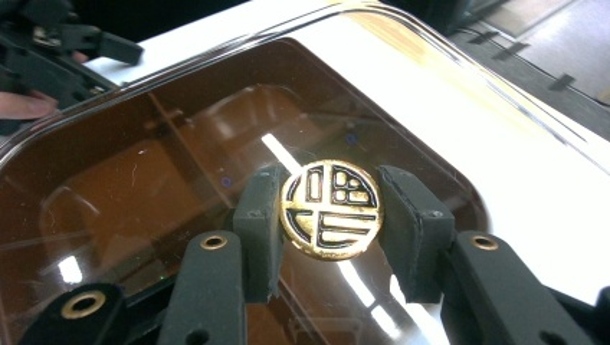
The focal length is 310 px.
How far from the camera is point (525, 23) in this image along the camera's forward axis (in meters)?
1.711

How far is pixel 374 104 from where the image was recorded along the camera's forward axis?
0.242m

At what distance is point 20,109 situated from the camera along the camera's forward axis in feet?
0.875

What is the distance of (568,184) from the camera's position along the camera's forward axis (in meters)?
0.264

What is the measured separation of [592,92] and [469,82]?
158.5cm

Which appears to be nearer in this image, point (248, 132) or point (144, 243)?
point (144, 243)

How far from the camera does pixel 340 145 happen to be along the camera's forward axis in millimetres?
280

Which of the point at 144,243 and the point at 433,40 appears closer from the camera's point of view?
the point at 144,243

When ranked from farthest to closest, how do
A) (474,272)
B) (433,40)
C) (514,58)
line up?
(514,58), (433,40), (474,272)

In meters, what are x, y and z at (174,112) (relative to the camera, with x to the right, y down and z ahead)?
(-0.117, -0.054, 0.281)

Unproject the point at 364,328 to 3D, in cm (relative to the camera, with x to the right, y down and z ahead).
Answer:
(3.9, 10.2, 20.3)

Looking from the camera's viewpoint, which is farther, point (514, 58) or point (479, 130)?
point (514, 58)

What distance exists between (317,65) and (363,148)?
8.2 centimetres

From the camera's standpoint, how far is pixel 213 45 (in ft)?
1.225

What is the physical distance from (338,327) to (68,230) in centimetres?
21.4

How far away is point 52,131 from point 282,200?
22.5cm

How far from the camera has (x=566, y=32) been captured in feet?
5.439

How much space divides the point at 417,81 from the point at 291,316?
266 millimetres

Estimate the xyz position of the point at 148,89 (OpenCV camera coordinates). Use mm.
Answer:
(-126, -67, 253)

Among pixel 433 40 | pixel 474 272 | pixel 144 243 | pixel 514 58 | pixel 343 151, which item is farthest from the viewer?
pixel 514 58

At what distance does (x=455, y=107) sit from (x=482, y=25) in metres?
1.790

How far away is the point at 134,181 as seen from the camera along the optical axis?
0.264m

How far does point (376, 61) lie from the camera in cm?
35.4
